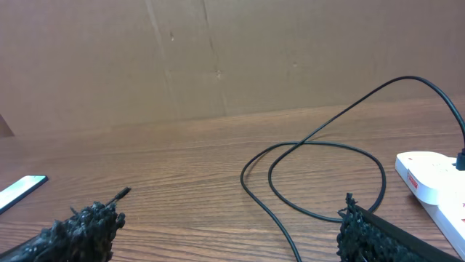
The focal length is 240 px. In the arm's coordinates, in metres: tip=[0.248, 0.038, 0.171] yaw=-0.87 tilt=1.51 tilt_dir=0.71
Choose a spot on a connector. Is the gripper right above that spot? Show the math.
Connector: pixel (461, 156)
Going straight down, the gripper lands: below the picture
Error right in the picture ≈ 0.229 m
Error up in the picture ≈ 0.142 m
Picture right, in the arm's axes = (cos(yaw), sin(yaw)) = (cos(-0.87), sin(-0.87)) = (0.645, -0.764)
Picture up, in the arm's axes = (-sin(yaw), cos(yaw)) = (0.764, 0.645)
Move = error right · picture right + error up · picture up = 0.229 · (0.645, -0.764) + 0.142 · (0.764, 0.645) = (0.256, -0.083) m
Goal = tip + move = (0.248, 0.038) + (0.256, -0.083) = (0.504, -0.045) m
Length of the move = √(0.256² + (-0.083)²) = 0.269 m
Lined up (within 0.02 m)? 0.269 ≥ 0.02, so no
